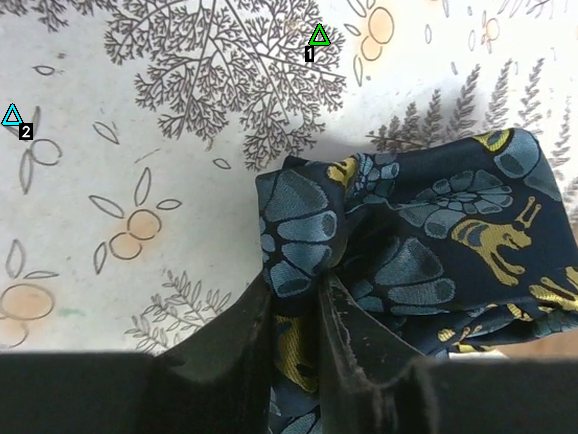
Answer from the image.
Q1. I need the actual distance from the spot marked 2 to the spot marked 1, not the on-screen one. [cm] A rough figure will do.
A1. 8 cm

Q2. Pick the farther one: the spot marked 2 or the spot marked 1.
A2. the spot marked 1

